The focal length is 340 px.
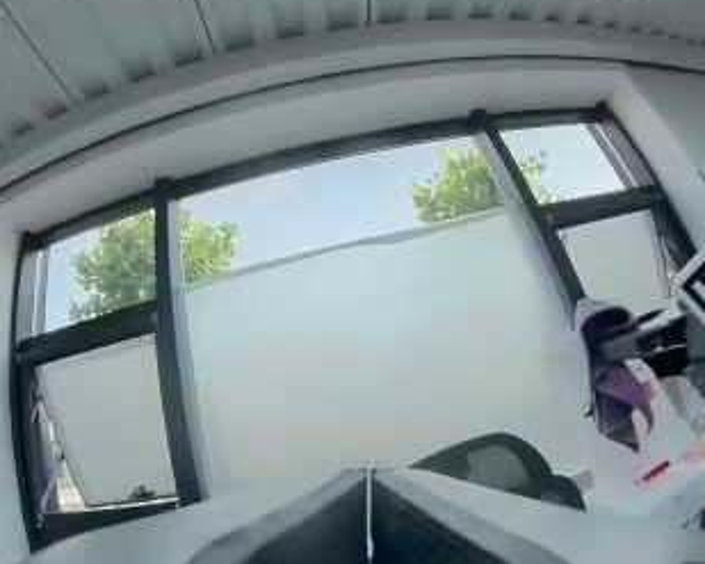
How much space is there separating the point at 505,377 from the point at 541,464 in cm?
76.0

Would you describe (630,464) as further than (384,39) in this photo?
No

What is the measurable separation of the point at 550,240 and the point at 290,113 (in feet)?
4.309

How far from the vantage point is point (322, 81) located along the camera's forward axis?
4.747ft

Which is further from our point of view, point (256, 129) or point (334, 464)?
point (256, 129)

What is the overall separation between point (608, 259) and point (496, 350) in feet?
2.785

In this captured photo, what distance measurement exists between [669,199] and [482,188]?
114.8 cm

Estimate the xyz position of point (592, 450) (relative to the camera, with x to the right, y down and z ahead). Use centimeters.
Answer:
(68.4, 48.0, 79.9)

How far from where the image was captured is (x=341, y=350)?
1.389 m

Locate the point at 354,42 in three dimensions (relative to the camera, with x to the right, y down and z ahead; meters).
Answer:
(0.005, -1.088, 1.392)

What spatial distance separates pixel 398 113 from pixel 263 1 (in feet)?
2.641

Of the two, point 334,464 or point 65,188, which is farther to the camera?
point 65,188

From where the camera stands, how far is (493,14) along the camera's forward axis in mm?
1471

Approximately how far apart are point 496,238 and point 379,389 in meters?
0.873

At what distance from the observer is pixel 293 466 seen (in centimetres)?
124.2

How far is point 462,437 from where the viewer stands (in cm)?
126.2

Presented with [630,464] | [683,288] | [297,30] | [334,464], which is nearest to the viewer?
[683,288]

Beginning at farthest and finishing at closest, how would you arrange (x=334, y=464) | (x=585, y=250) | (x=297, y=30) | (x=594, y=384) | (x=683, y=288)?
(x=585, y=250)
(x=297, y=30)
(x=334, y=464)
(x=594, y=384)
(x=683, y=288)

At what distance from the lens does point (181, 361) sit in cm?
131.2

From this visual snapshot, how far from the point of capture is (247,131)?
4.916ft

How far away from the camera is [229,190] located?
1.700m

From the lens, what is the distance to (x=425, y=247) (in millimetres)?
1528

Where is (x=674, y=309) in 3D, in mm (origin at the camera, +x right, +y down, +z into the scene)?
(347, 27, 289)
